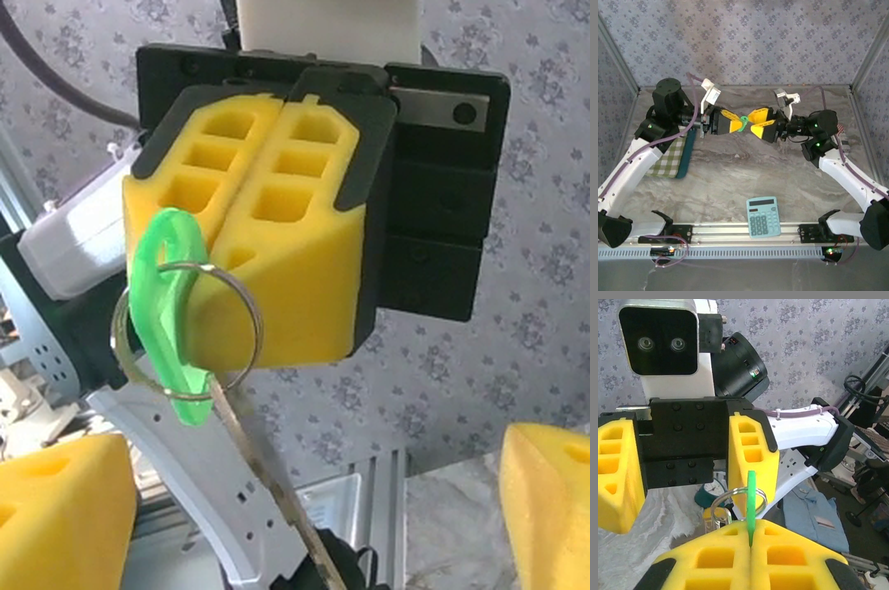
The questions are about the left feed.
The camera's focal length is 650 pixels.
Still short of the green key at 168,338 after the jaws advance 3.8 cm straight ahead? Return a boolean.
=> False
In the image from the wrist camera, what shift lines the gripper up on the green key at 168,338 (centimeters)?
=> 2.4 cm to the left / 0.8 cm up
